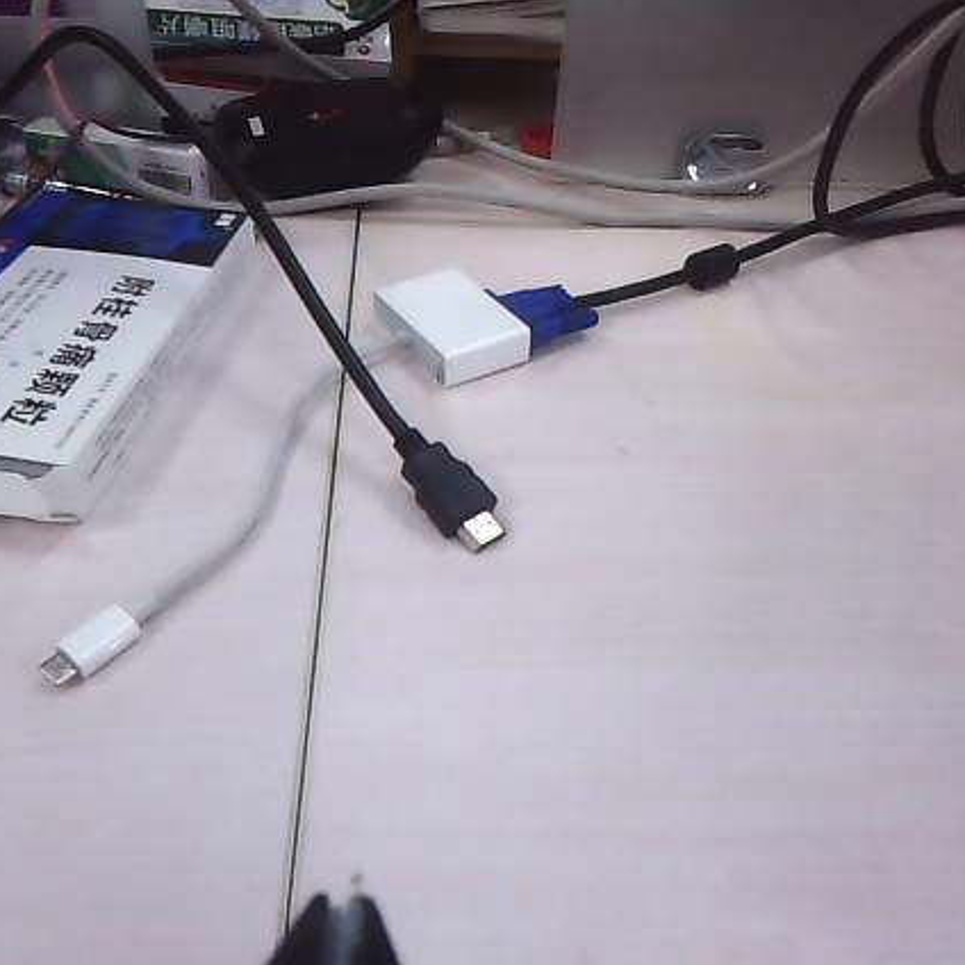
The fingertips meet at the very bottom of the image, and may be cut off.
the white-and-blue adapter left/right from fingers:
Right 17 mm.
L/R offset from the fingertips to the black plug:
Right 12 mm.
distance, fingertips to the blue box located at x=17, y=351:
314 mm.
tool tip to the white-and-blue adapter along axis:
321 mm.
forward reach from the fingertips to the black plug:
218 mm.
